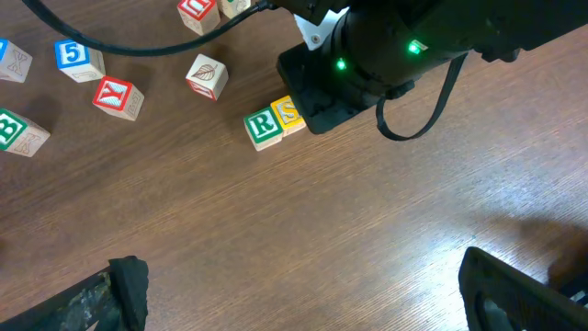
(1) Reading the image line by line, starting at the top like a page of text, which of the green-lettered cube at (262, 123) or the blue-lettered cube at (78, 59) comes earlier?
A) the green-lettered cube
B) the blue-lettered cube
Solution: B)
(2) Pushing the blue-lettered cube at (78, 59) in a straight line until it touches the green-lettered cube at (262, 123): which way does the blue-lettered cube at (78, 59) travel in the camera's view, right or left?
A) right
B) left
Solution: A)
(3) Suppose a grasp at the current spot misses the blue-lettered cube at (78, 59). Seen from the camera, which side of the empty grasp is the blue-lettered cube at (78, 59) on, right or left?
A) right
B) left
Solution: B)
